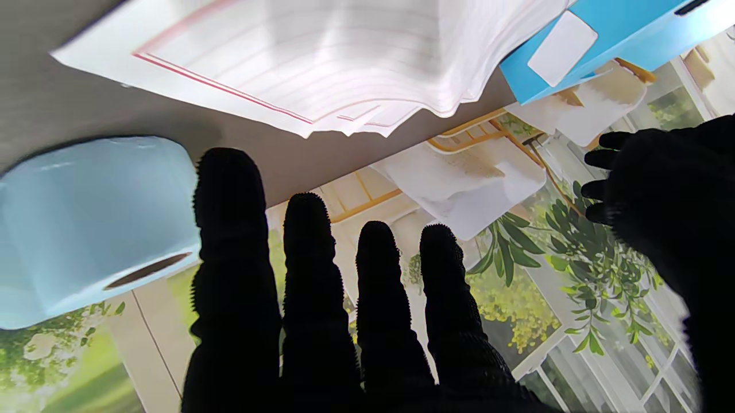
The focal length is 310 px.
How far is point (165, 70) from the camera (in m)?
0.13
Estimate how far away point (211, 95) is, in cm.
15.7
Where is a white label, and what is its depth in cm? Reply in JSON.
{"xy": [561, 47], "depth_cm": 32.3}
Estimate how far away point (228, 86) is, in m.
0.16
